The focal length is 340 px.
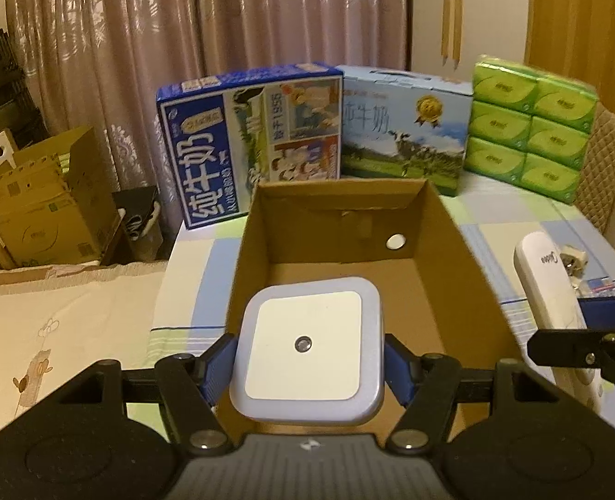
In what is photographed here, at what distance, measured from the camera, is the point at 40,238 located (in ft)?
2.93

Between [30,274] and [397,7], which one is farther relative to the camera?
[397,7]

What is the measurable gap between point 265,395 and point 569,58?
97.7cm

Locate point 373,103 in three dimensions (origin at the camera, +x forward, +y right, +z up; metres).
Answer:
(0.554, 0.113, 0.255)

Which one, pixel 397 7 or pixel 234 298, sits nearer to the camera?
pixel 234 298

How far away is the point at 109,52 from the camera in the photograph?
1161 mm

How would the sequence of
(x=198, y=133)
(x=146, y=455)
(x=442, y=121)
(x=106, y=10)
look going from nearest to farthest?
(x=146, y=455) < (x=198, y=133) < (x=442, y=121) < (x=106, y=10)

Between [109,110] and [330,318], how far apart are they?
5.414ft

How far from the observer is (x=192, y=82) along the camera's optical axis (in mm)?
459

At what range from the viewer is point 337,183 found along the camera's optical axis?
0.40 meters

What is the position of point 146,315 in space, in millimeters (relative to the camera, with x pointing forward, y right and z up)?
(755, -388, -155)

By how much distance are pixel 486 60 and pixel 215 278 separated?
0.63m

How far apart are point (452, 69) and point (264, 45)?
2.537 ft

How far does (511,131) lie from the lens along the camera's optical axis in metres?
0.57

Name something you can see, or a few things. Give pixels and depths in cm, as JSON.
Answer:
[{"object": "square white night light", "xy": [307, 349], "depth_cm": 12.8}, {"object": "open cardboard box", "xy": [466, 259], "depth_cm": 30.2}]

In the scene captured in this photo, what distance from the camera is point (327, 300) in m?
0.14

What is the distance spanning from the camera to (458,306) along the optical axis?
32.0cm

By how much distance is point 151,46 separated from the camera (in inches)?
46.60
